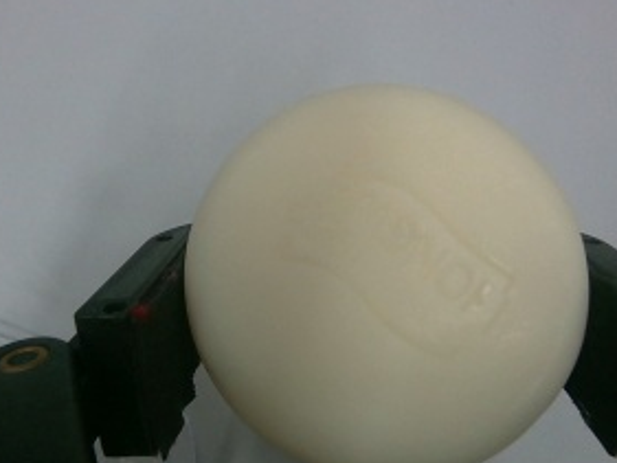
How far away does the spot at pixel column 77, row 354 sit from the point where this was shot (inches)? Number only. 2.7
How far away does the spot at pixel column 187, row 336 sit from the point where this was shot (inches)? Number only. 3.3
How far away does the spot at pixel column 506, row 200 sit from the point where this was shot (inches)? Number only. 2.8
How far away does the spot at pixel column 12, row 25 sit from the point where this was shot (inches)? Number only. 6.3
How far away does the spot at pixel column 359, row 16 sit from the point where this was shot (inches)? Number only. 6.1
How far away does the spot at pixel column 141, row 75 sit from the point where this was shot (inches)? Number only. 6.0
